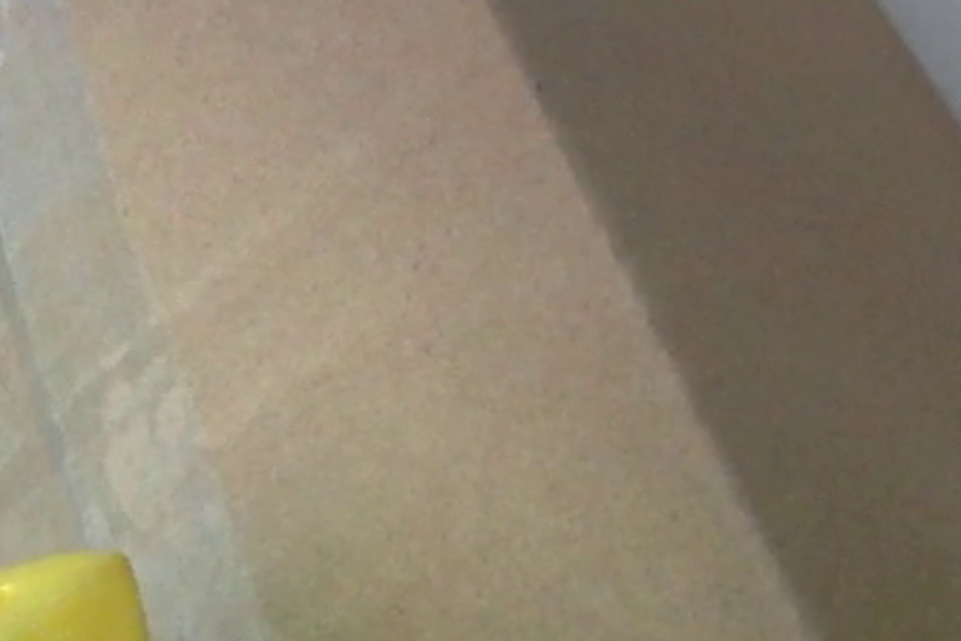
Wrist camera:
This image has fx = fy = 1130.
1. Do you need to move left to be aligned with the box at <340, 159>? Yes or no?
yes
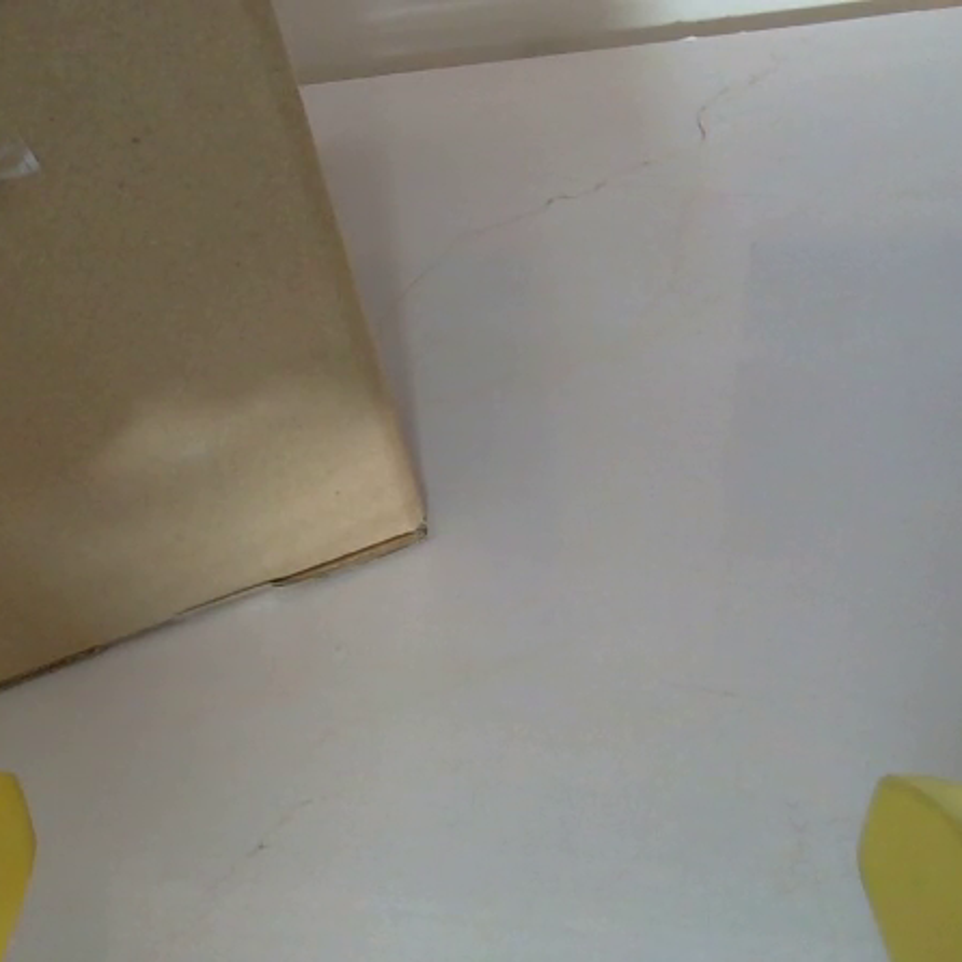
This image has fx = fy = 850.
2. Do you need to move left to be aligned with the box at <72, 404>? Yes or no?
yes
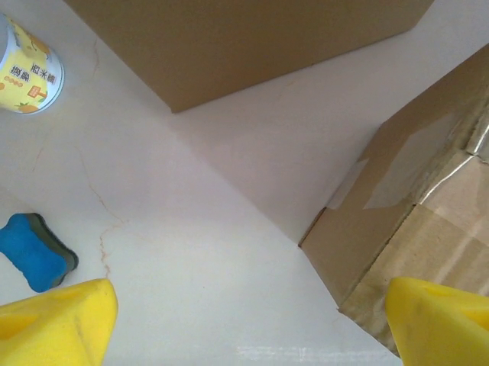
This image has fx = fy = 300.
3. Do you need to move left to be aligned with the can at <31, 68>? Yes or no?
yes
